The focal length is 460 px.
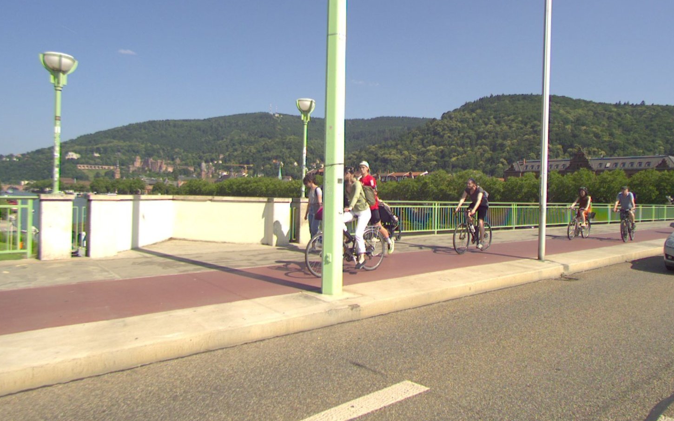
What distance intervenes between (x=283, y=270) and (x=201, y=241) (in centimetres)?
410

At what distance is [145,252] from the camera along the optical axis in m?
9.23

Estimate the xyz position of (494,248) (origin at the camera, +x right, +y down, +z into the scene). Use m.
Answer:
(3.95, 0.91, 11.55)

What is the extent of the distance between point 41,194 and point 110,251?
1491 millimetres

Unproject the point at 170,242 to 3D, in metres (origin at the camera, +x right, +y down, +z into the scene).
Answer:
(-3.87, 0.70, 10.82)

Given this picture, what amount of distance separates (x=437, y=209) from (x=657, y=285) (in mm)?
7347

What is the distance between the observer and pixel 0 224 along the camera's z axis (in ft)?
25.4

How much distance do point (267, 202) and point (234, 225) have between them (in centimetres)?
96

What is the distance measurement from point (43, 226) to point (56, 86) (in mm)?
2358

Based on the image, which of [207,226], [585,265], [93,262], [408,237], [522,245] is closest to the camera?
[93,262]

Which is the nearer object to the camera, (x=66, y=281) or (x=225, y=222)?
(x=66, y=281)

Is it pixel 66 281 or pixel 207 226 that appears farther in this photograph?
pixel 207 226

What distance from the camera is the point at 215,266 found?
25.7ft

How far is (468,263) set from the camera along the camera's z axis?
9019mm

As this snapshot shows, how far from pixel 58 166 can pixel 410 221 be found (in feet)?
31.1

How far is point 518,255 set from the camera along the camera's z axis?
10.4 meters

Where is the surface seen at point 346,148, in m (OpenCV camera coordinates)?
(0.14, -0.81, 6.16)

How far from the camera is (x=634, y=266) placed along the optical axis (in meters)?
10.7

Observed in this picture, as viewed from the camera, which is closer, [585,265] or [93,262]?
[93,262]

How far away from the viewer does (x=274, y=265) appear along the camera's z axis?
26.9ft

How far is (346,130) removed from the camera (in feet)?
20.4

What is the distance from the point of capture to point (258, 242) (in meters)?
11.0

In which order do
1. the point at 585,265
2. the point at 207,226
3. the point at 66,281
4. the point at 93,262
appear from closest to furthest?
the point at 66,281
the point at 93,262
the point at 585,265
the point at 207,226
